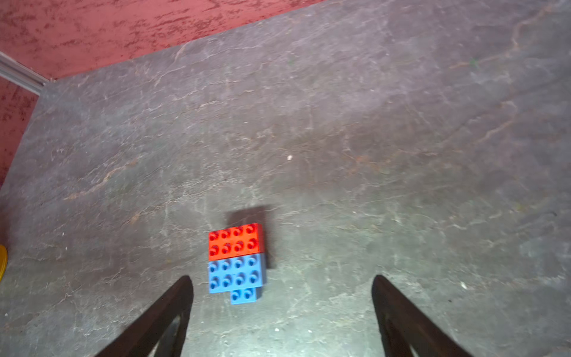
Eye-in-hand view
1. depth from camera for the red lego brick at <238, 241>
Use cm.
23.5 cm
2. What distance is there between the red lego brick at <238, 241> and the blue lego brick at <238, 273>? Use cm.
3.2 cm
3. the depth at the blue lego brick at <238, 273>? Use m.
0.224 m
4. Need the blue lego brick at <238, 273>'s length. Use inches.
2.6 in
